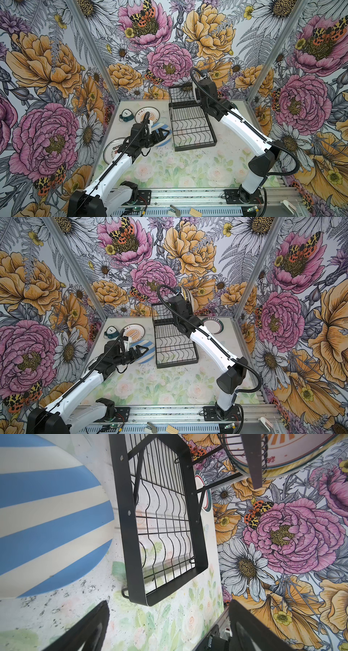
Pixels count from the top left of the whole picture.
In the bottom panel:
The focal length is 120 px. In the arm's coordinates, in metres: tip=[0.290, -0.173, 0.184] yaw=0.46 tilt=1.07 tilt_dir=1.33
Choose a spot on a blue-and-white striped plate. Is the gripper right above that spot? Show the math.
Blue-and-white striped plate: pixel (47, 518)
Going straight down, the gripper lands at: (88, 591)
Error right in the image ≈ -0.068 m
Error up in the image ≈ 0.097 m
Image right, in the arm's axes = (cos(yaw), sin(yaw)) = (cos(0.46), sin(0.46)) = (0.896, 0.444)
Image up, in the arm's axes = (-sin(yaw), cos(yaw)) = (-0.444, 0.896)
Move = error right × image right + error up × image up = -0.068 × (0.896, 0.444) + 0.097 × (-0.444, 0.896) = (-0.104, 0.057) m
Target = tip + move = (0.290, -0.173) + (-0.104, 0.057) = (0.186, -0.116) m
Distance to move = √((-0.104)² + 0.057²) = 0.119 m
Lined up (within 0.02 m)? 0.119 ≥ 0.02, so no
